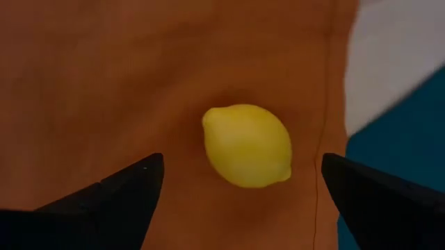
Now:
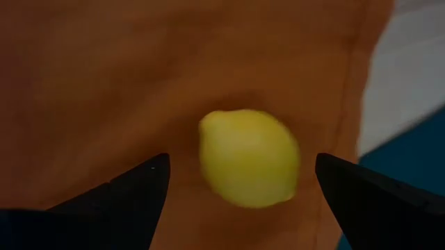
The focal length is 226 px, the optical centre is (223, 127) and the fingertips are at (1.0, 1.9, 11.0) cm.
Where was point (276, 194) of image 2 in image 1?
[272, 175]
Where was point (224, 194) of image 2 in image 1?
[228, 179]
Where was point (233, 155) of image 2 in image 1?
[232, 144]
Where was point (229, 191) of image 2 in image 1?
[231, 175]
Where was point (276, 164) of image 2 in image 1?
[270, 150]
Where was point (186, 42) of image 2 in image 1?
[184, 50]
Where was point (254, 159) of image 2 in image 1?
[250, 146]
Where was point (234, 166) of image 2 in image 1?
[234, 154]
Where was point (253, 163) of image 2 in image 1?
[249, 150]
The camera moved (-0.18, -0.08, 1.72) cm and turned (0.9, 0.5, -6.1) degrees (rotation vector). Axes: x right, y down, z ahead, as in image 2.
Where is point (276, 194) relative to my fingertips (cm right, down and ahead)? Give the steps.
Match in image 1: (272, 175)
Lens distortion: small, but the parallax is too slight for a reliable depth
Estimated depth ≈ 10.5 cm
Right of the camera = (x - centre x) × depth / focal length = (276 - 223) × 10.5 / 226 = 2.5 cm
Down from the camera = (y - centre y) × depth / focal length = (194 - 127) × 10.5 / 226 = 3.1 cm
Offset = (right, down, depth) - fingertips = (2.5, 3.1, 10.5) - (1.0, 1.9, 11.0) = (1.5, 1.2, -0.5) cm
Is that point where the fingertips would close? yes
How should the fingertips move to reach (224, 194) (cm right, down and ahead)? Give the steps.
Match in image 1: (228, 179)
Lens distortion: small
Corrected for the turn = (228, 179) rotated by (-0.9, -0.5, 6.1) degrees = (220, 183)
Parallax in y = 183 - 194 = -11 px
Pixels from centre = 183 - 127 = 56 px
Depth = (focal length × move down - pixels from centre × move ahead) / parallax = (226 × (-0.08) - 56 × 1.72) / (-11) = (-18.08 - 96.32) / (-11) = -114.4 / (-11) = 10.4 cm
Right of the camera = (x - centre x) × depth / focal length = (224 - 223) × 10.4 / 226 = 0.0 cm
Down from the camera = (y - centre y) × depth / focal length = (194 - 127) × 10.4 / 226 = 3.1 cm
Offset = (right, down, depth) - fingertips = (0.0, 3.1, 10.4) - (1.0, 1.9, 11.0) = (-1.0, 1.2, -0.6) cm
Is that point where the fingertips would close? yes
